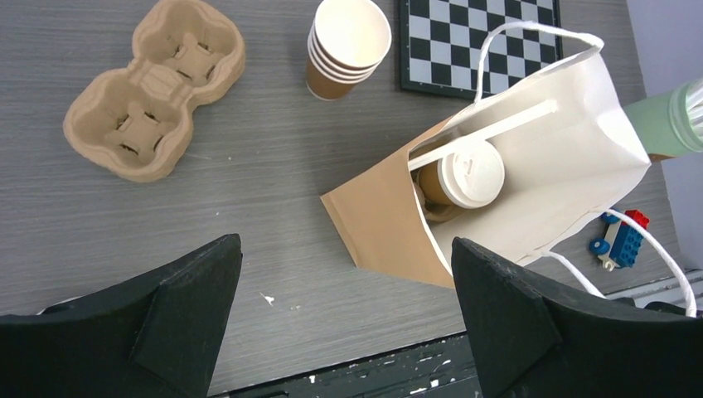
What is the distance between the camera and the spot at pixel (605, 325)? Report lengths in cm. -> 6.1 centimetres from the camera.
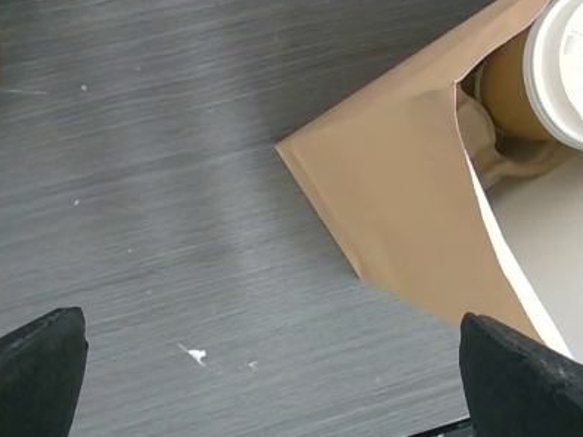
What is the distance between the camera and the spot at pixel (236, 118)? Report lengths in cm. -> 42.8 centimetres from the camera.
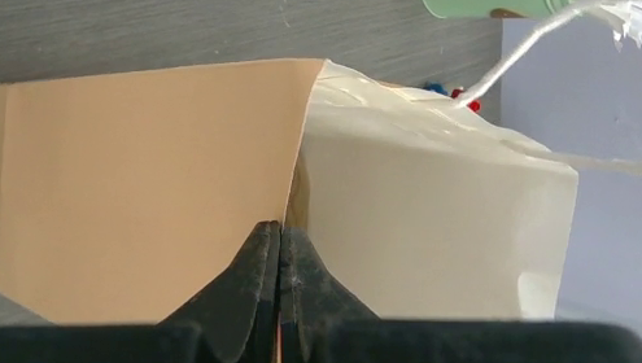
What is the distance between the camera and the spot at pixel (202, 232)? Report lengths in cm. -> 17.8 centimetres from the camera.
